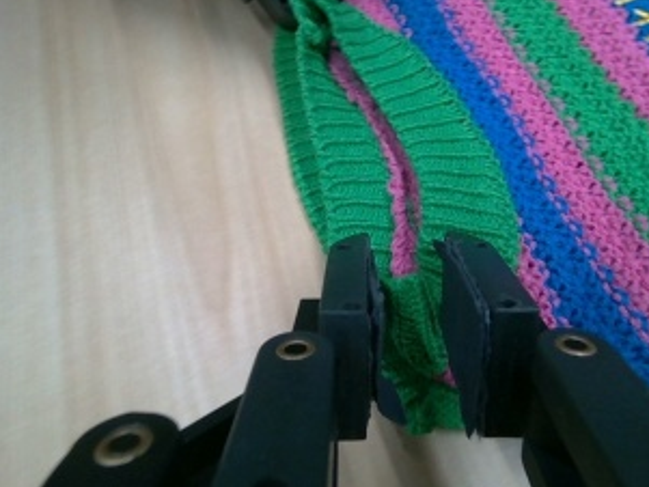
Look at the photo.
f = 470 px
Figure out whether the spot at pixel (80, 391) or the rib located at (404, 294) is nearer the camera.

The rib located at (404, 294).

Say how far the spot at pixel (460, 207) is from the spot at pixel (16, 85).

15.8 cm.

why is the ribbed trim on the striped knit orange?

It isn't orange, the ribbed trim is green.

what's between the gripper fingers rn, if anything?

green ribbed knit edge

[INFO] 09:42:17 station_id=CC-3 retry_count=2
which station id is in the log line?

CC-3

What's the straight distance from the spot at pixel (128, 468) over to the rib located at (404, 294)?

6.0 cm.

Distance between the spot at pixel (529, 263) and the spot at pixel (637, 173) please

3.8 cm.

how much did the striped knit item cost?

can't tell from the photo

